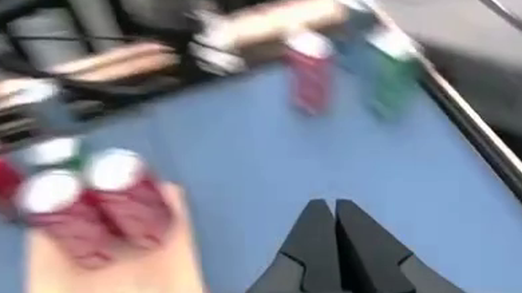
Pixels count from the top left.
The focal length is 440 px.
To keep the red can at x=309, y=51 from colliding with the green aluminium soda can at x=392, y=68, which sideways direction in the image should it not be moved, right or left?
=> right
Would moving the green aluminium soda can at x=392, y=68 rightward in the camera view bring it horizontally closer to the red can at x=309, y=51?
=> no
